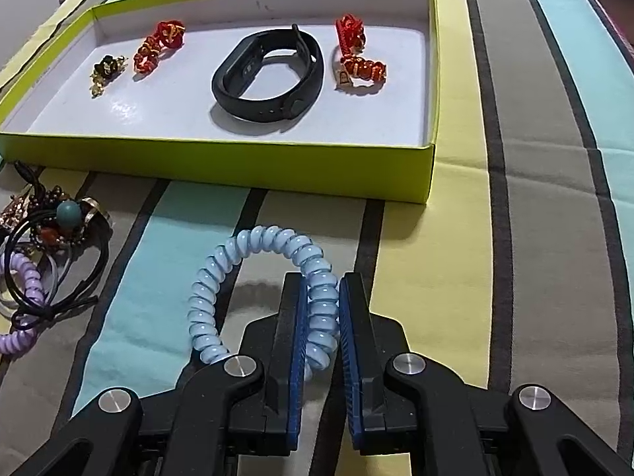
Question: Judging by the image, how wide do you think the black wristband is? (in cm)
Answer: Approx. 5.8 cm.

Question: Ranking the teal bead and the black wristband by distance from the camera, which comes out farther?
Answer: The black wristband.

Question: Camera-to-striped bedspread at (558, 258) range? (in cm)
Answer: Approx. 13.5 cm.

